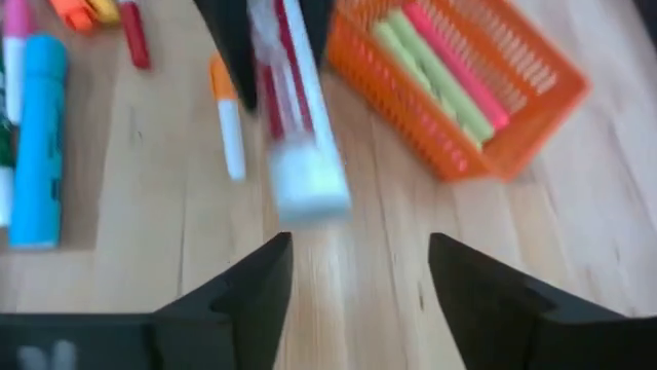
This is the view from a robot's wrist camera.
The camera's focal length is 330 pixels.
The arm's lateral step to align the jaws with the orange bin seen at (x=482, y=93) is 100 mm to the right.
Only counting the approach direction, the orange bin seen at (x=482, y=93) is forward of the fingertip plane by 153 mm.
